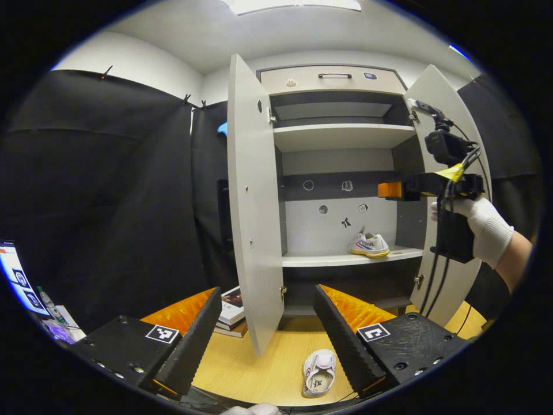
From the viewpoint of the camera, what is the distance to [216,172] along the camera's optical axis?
3.363 feet

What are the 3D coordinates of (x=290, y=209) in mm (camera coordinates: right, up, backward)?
(56, -9, -761)

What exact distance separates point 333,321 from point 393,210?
74.1 cm

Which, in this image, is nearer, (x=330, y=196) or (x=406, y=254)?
(x=406, y=254)

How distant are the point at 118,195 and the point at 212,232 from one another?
23.33 inches

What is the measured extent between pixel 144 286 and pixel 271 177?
2.724 feet

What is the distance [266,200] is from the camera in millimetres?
396

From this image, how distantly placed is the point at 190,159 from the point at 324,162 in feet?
2.517

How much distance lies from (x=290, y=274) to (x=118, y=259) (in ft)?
2.516

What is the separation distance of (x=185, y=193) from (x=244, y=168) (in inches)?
31.61

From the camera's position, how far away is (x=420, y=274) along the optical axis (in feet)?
1.321

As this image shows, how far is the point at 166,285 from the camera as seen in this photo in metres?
0.760

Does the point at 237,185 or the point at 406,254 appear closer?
the point at 237,185

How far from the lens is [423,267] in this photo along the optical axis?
1.288 ft

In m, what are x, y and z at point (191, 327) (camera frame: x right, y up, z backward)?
(-0.049, -0.079, -0.077)

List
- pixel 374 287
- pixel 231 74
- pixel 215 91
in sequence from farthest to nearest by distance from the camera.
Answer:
pixel 215 91 → pixel 374 287 → pixel 231 74

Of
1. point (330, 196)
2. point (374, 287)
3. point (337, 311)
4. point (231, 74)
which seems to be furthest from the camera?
point (330, 196)

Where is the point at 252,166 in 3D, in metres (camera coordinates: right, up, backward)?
(-0.043, 0.084, -0.322)

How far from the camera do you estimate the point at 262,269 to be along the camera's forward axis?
34.3 cm

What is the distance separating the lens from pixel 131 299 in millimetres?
555

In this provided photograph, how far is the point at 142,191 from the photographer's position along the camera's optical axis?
70.2 centimetres

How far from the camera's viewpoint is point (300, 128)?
477 millimetres

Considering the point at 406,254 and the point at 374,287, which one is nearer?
the point at 406,254
